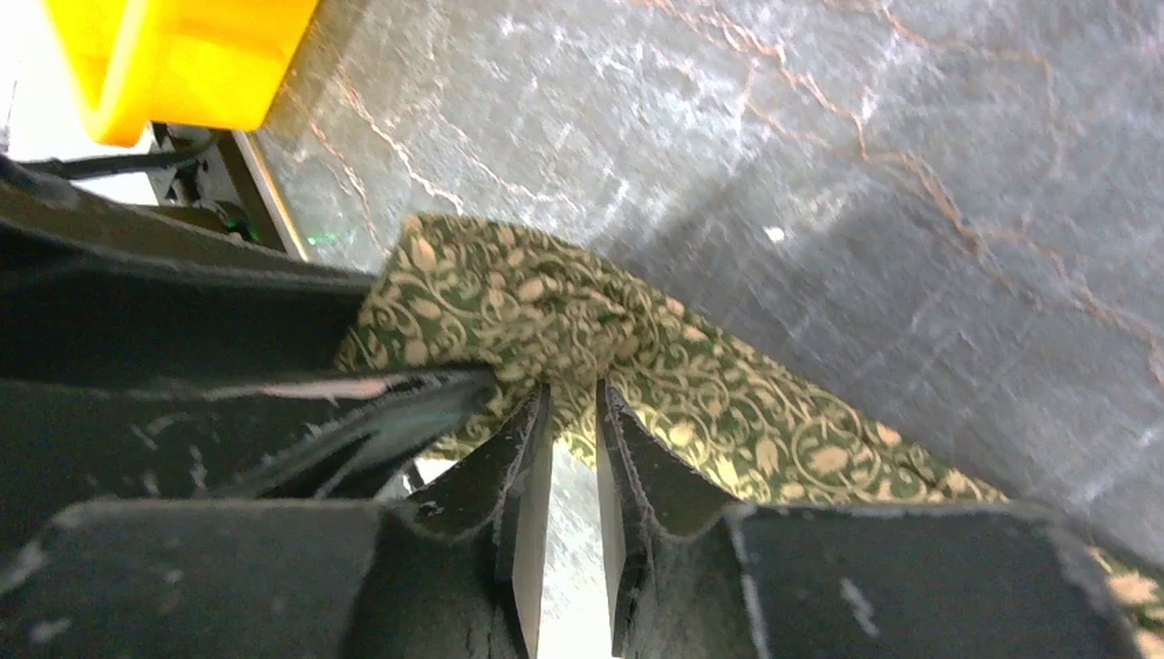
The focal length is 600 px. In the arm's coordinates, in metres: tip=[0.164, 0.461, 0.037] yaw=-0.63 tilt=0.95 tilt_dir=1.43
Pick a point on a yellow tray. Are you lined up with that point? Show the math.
Yellow tray: at (176, 61)
Where the gripper would land if it went straight down: (572, 398)
Gap right in the picture ~ -0.160 m
Gap up in the picture ~ 0.109 m
Picture right, in the arm's axes = (cos(yaw), sin(yaw)) = (cos(-0.63), sin(-0.63)) = (0.808, -0.589)
Picture up, in the arm's axes = (-sin(yaw), cos(yaw)) = (0.589, 0.808)
Move = gap right * picture right + gap up * picture up = -0.160 * (0.808, -0.589) + 0.109 * (0.589, 0.808) = (-0.065, 0.182) m
New position = tip + move = (0.164, 0.461) + (-0.065, 0.182) = (0.099, 0.643) m
Length of the move = sqrt((-0.065)**2 + 0.182**2) = 0.193 m
Lined up (within 0.02 m)? 0.193 >= 0.02, so no
